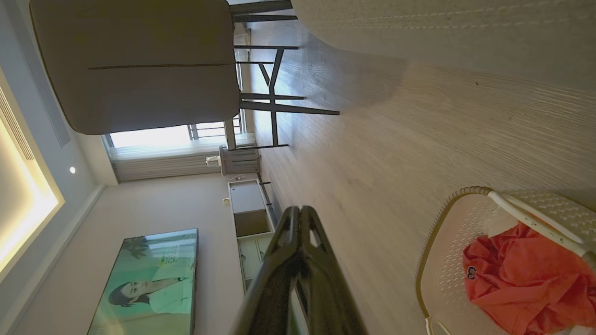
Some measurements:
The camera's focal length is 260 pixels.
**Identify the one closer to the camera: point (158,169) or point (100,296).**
point (100,296)

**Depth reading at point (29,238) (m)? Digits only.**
2.35

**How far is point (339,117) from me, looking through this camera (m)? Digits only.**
1.14

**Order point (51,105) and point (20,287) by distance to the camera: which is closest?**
point (20,287)

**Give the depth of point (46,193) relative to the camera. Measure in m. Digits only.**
2.75

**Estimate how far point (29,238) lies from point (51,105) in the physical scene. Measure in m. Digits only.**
1.53

